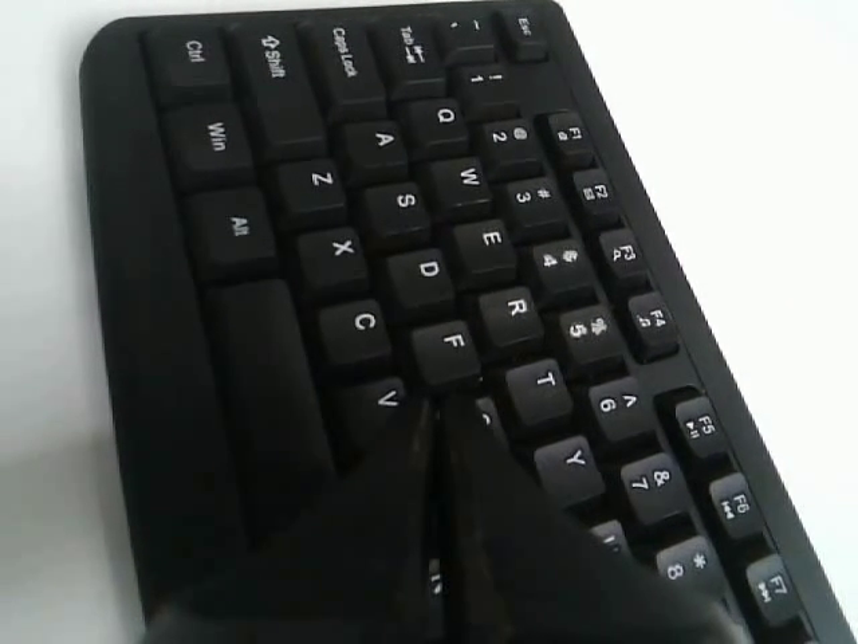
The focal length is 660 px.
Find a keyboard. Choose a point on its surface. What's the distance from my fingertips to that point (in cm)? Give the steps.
Where the fingertips would meet: at (436, 480), depth ~ 12.0 cm
Keyboard: at (358, 208), depth ~ 16.3 cm
Ahead = object depth - fingertip depth = 16.3 - 12.0 = 4.3 cm
Right of the fingertips ~ -1.9 cm
Down from the fingertips ~ -5.5 cm
Total distance = sqrt(ahead**2 + right**2 + down**2) = sqrt(4.3**2 + (-1.9)**2 + (-5.5)**2) = 7.2 cm
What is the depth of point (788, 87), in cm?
26.1
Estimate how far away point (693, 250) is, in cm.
21.5
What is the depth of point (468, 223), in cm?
17.0
